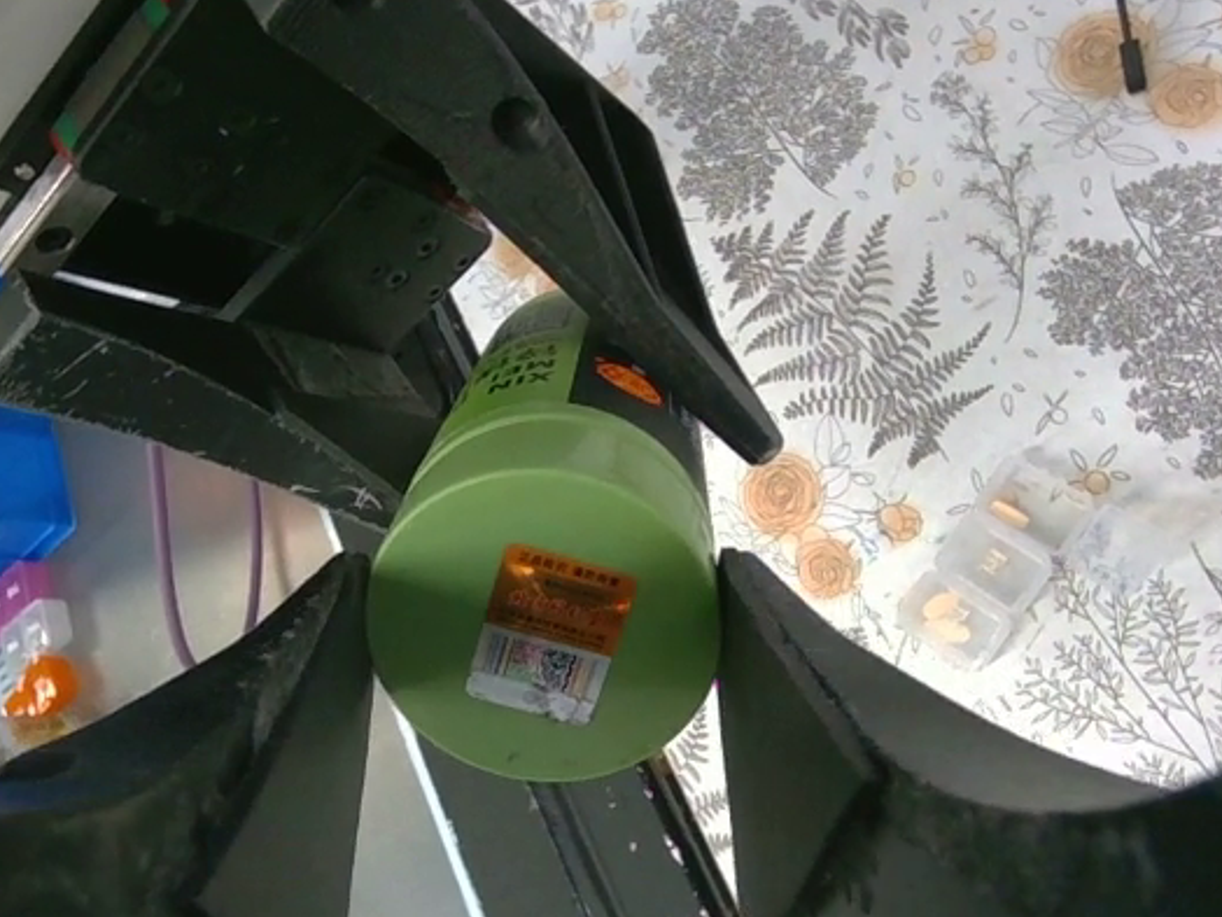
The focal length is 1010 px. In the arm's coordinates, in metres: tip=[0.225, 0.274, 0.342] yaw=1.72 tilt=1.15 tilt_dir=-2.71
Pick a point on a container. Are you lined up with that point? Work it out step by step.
Container: at (539, 617)
Going straight down, the gripper lands at: (972, 615)
Gap right in the image ≈ 0.006 m (measured parallel to the ground, though from here the point appears left of the landing spot)
Gap up in the image ≈ -0.008 m
Image right, in the arm's axes = (cos(yaw), sin(yaw)) = (cos(1.72), sin(1.72)) = (-0.149, 0.989)
Image up, in the arm's axes = (-sin(yaw), cos(yaw)) = (-0.989, -0.149)
Move = gap right · image right + gap up · image up = 0.006 · (-0.149, 0.989) + (-0.008) · (-0.989, -0.149) = (0.007, 0.007) m
New position = tip + move = (0.225, 0.274) + (0.007, 0.007) = (0.232, 0.281) m
Distance to move = √(0.007² + 0.007²) = 0.010 m
Lined up (within 0.02 m)? 0.010 < 0.02, so yes
